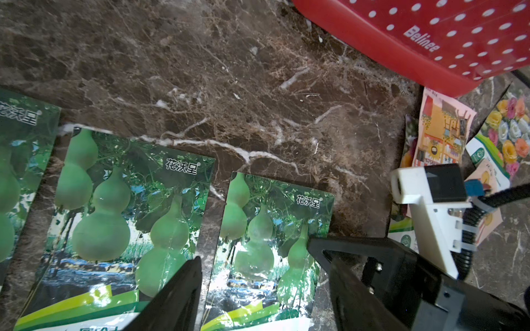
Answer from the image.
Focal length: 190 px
> For a grab at the centre of this view, which way would the grab be too far relative to the buried flower packet @ (409, 134), left or right?
left
> Pushing it away from the image centre, which direction does the buried flower packet @ (409, 134) go: left or right?
right
